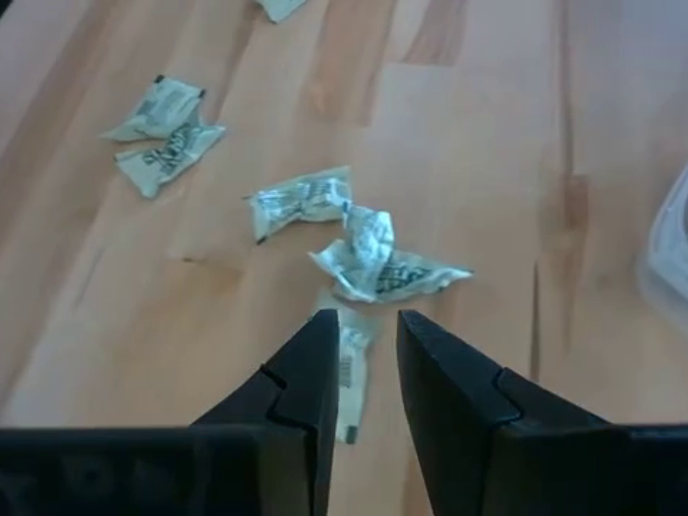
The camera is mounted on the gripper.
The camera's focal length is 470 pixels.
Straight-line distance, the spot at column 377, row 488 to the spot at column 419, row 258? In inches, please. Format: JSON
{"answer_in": 3.8}
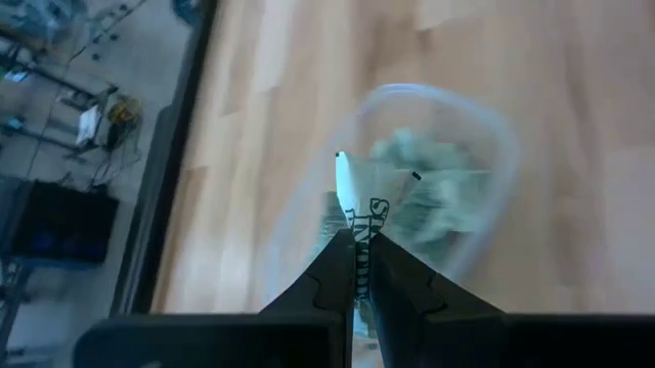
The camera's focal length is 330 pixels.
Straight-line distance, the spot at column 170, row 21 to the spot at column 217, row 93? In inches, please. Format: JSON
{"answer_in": 115.4}
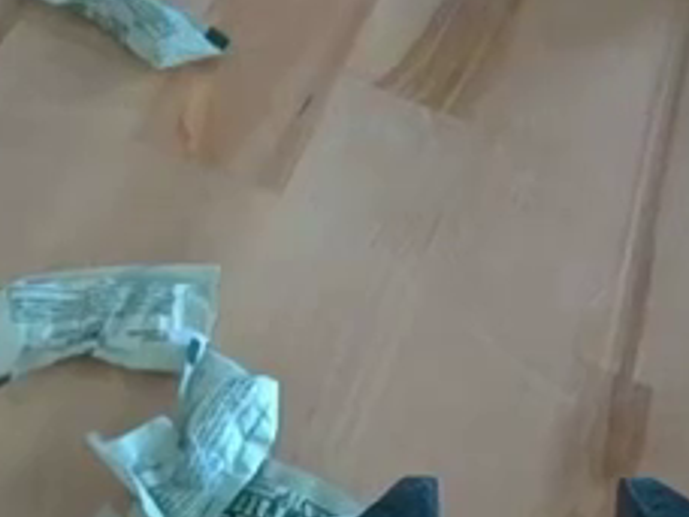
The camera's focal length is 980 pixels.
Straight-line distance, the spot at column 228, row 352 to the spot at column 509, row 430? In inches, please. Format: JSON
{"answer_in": 2.8}
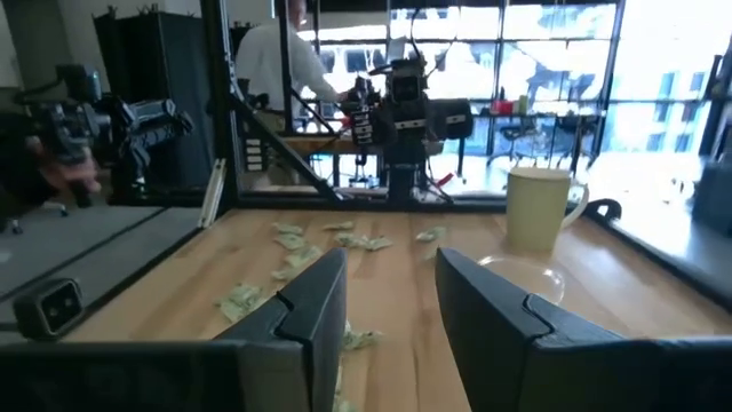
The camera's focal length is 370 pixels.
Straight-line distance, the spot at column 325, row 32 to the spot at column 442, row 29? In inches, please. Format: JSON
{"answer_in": 51.1}
